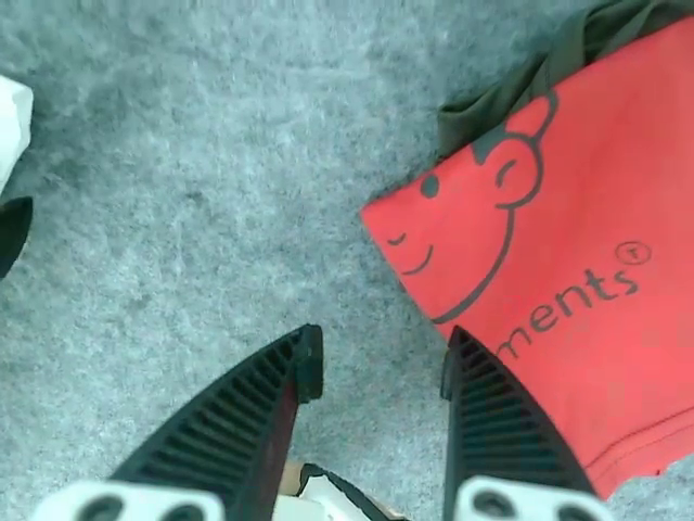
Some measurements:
Input: What's the distance from my viewpoint to the olive shirt at (x=563, y=53)? I need it in m. Round it.
Output: 0.17
Input: What depth would a depth sensor at the camera report for the spot at (x=305, y=454)? I need it in m. Round it.
Output: 0.27
Input: Tell me the distance between the camera and the spot at (x=547, y=173). I need it in m. Round it.
Output: 0.17
Input: Looking at this photo, is the spot at (x=179, y=83) or the spot at (x=63, y=453) farther from where the picture was taken?
Output: spot at (x=63, y=453)
